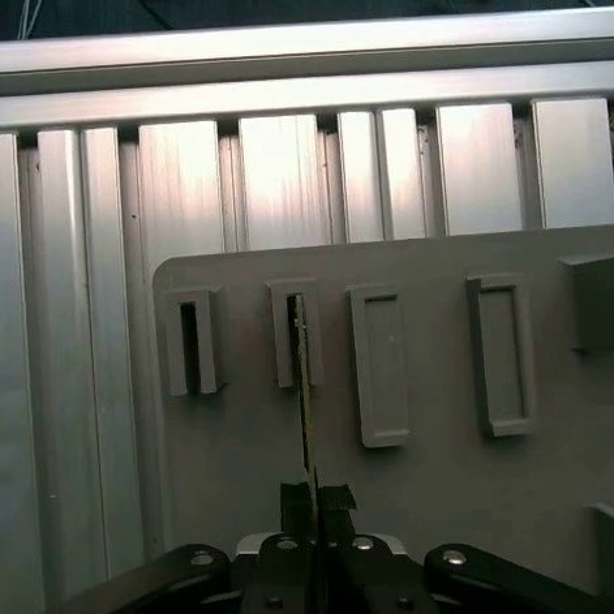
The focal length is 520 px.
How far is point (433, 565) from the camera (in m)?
0.105
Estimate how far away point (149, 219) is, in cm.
20.5
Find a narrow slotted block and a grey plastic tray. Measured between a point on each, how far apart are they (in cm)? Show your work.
Narrow slotted block: pixel (374, 304), depth: about 18.8 cm
Grey plastic tray: pixel (505, 385), depth: about 18.9 cm
Gap across the image: about 5.7 cm
Depth gap = 18.9 - 18.8 = 0.1 cm
Total distance = sqrt(gap across the image^2 + depth gap^2) = sqrt(5.7^2 + 0.1^2) = 5.7 cm
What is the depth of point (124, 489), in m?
0.201
